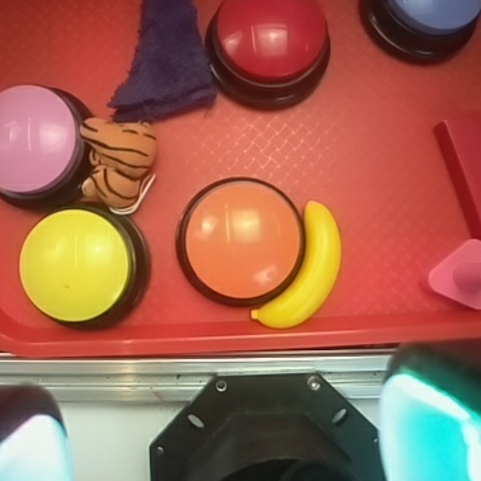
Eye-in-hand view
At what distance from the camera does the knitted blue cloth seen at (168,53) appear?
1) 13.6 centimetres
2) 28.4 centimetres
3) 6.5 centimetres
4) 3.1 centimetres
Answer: 2
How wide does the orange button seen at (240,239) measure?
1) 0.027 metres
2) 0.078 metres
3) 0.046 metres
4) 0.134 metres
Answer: 2
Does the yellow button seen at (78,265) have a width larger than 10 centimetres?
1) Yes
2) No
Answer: 2
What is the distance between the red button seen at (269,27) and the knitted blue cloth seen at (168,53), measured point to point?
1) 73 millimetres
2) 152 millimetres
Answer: 1
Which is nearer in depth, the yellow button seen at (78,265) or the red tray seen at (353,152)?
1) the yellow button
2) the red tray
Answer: 1
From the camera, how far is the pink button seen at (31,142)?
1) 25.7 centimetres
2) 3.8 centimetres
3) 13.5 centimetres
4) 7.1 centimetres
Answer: 1
